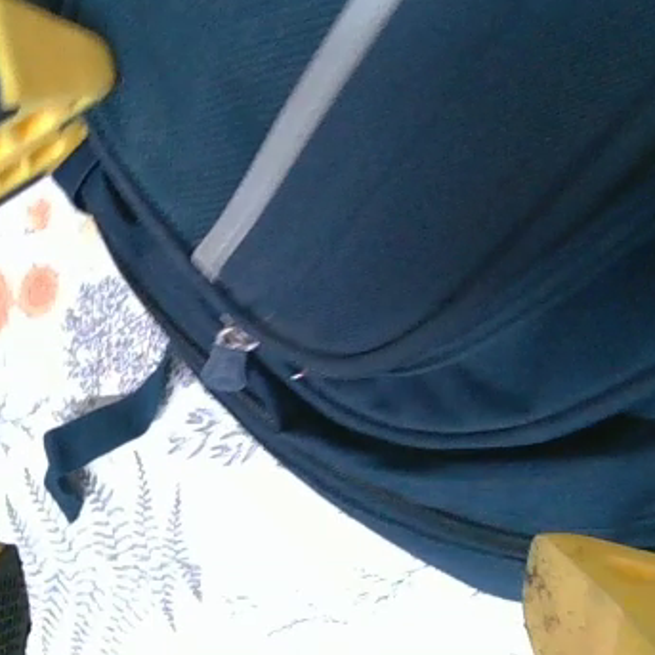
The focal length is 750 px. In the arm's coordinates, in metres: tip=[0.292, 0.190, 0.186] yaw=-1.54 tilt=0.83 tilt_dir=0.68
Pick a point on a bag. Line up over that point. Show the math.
Bag: pixel (514, 304)
Going straight down, the gripper lands at: (479, 512)
Error right in the image ≈ 0.016 m
Error up in the image ≈ 0.041 m
Image right, in the arm's axes = (cos(yaw), sin(yaw)) = (cos(-1.54), sin(-1.54)) = (0.031, -1.000)
Image up, in the arm's axes = (-sin(yaw), cos(yaw)) = (1.000, 0.031)
Move = error right × image right + error up × image up = 0.016 × (0.031, -1.000) + 0.041 × (1.000, 0.031) = (0.041, -0.015) m
Goal = tip + move = (0.292, 0.190) + (0.041, -0.015) = (0.333, 0.175) m
Distance to move = √(0.041² + (-0.015)²) = 0.044 m
Already lined up (within 0.02 m)? 0.044 ≥ 0.02, so no
